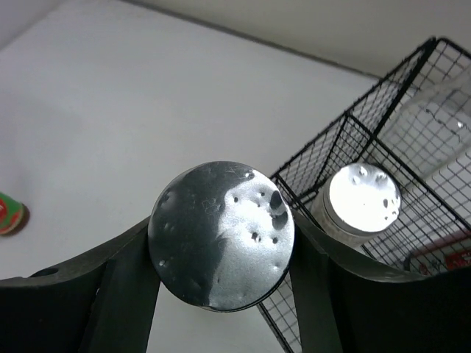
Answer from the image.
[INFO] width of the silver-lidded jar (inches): 2.2
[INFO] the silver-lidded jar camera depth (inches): 4.3
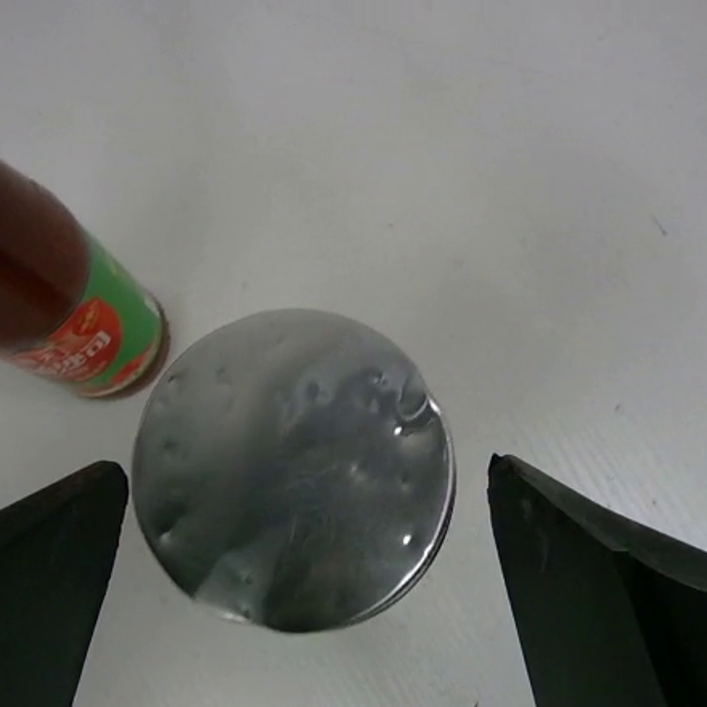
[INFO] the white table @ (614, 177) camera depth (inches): 10.8
